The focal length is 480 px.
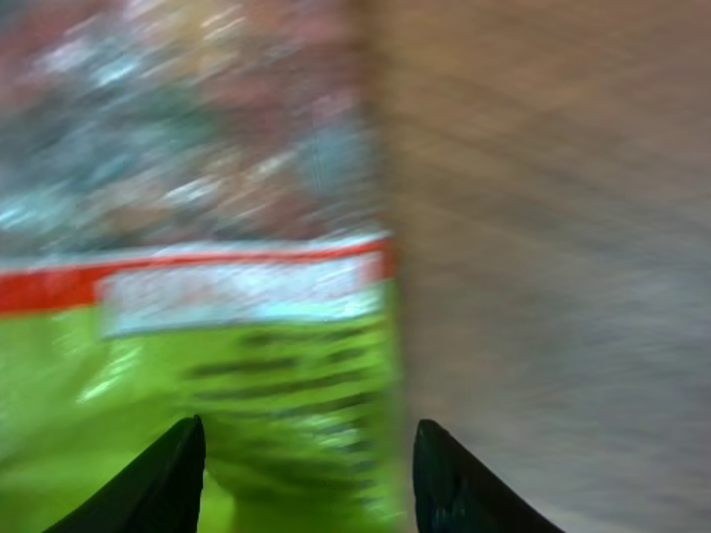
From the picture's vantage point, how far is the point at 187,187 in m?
0.096

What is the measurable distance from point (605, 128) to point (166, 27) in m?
0.095

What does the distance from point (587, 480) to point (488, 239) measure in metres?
0.071

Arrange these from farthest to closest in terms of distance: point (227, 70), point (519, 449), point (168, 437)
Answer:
point (519, 449)
point (227, 70)
point (168, 437)

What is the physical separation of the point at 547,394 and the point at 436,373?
28 millimetres

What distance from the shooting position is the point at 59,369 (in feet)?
0.316

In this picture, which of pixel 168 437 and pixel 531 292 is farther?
pixel 531 292

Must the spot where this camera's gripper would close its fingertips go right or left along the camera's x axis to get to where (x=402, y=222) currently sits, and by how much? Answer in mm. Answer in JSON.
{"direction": "right", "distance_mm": 20}

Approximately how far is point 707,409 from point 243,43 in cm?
14.0

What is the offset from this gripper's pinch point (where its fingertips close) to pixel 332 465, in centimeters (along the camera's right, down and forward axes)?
(0.5, 0.9, 1.0)

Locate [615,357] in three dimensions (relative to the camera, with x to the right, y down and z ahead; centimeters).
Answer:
(6.2, 2.2, 12.1)

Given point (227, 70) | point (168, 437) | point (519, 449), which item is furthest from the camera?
point (519, 449)

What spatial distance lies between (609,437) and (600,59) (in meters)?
0.090

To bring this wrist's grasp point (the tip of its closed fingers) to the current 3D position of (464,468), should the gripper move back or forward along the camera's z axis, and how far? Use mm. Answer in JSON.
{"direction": "back", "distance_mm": 22}

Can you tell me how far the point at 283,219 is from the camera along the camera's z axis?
10.0cm

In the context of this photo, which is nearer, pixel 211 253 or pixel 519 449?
pixel 211 253

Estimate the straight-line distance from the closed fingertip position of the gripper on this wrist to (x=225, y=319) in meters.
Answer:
0.030

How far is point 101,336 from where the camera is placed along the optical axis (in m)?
0.096

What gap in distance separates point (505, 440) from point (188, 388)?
8.0cm

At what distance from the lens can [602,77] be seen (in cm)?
10.4

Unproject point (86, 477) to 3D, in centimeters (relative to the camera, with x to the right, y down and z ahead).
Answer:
(-5.9, 4.6, 9.9)

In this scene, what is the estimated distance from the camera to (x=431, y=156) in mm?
106

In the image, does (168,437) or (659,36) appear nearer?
(168,437)

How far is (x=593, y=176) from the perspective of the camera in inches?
4.32

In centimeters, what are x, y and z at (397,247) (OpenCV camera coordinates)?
(0.9, -0.4, 11.1)

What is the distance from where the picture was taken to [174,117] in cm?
9.6

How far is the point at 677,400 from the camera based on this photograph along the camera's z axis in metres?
0.125
